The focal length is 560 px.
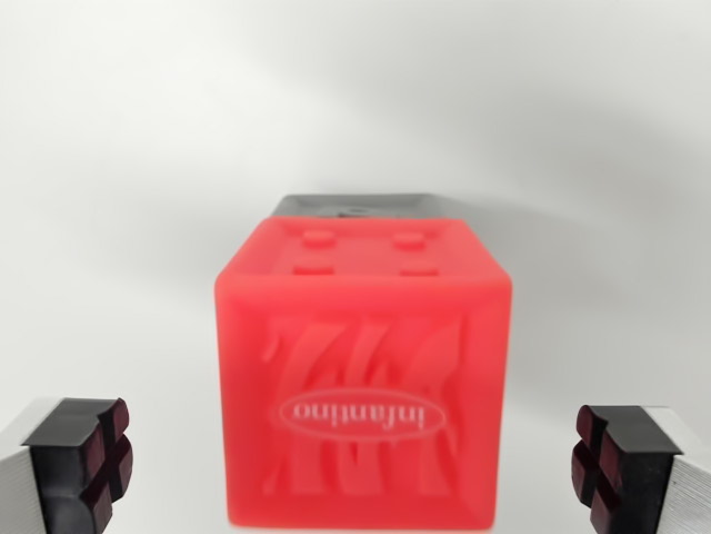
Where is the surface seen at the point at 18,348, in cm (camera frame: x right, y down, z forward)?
(-13.7, 3.2, 22.4)

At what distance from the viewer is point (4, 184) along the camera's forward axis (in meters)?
0.21

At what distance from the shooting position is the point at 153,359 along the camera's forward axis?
225 mm

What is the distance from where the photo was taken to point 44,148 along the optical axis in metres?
0.20

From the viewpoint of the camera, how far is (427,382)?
10.7 centimetres

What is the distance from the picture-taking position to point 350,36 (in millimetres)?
190

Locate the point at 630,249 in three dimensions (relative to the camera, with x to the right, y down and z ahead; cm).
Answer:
(9.8, -0.7, 20.9)

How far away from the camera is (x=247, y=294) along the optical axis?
0.10 meters

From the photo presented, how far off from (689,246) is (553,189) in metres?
0.06

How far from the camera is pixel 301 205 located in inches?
7.69

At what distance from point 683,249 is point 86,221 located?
0.22 m

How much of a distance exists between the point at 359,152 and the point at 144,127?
0.249ft

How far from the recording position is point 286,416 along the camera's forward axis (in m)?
0.11

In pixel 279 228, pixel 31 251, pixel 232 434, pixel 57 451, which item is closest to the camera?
pixel 57 451

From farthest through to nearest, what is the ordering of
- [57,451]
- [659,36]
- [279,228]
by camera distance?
[659,36] → [279,228] → [57,451]

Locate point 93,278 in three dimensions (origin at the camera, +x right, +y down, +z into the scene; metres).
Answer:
(-0.103, 0.004, 0.215)

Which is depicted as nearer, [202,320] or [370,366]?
[370,366]

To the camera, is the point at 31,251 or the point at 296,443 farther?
the point at 31,251

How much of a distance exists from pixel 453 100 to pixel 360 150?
37 mm

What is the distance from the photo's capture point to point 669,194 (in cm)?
20.3

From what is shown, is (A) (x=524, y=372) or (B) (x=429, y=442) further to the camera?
(A) (x=524, y=372)

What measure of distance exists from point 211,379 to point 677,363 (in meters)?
0.18

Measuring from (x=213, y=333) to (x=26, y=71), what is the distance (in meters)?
0.11
